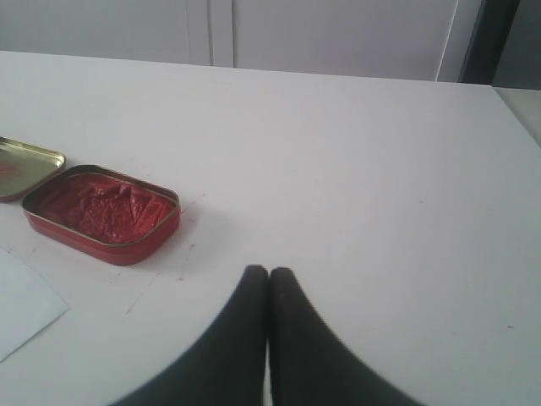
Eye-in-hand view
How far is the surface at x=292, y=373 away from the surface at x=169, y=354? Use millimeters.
Somewhere around 239 millimeters.
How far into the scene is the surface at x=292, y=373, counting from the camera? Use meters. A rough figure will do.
It's 0.07 meters away.
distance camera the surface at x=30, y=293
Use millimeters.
Depth: 320 millimeters.
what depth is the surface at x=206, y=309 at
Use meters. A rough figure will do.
Roughly 0.31 meters.
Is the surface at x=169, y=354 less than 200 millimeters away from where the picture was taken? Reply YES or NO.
NO
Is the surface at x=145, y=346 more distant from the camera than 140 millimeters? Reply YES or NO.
YES
